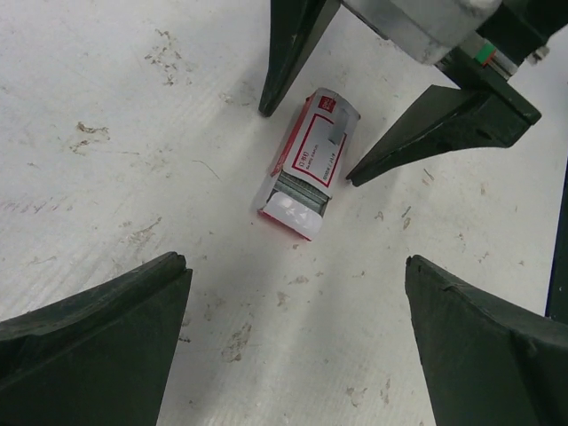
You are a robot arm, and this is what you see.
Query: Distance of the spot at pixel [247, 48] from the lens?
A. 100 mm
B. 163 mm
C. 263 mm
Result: C. 263 mm
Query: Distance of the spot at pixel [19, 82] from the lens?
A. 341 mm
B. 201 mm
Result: B. 201 mm
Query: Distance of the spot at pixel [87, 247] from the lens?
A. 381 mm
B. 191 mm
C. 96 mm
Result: B. 191 mm
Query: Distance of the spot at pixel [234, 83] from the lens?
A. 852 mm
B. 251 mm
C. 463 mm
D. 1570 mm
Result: B. 251 mm
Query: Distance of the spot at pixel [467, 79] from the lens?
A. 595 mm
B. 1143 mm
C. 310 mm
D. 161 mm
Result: D. 161 mm
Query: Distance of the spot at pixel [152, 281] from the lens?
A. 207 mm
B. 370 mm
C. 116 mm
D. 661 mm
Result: C. 116 mm
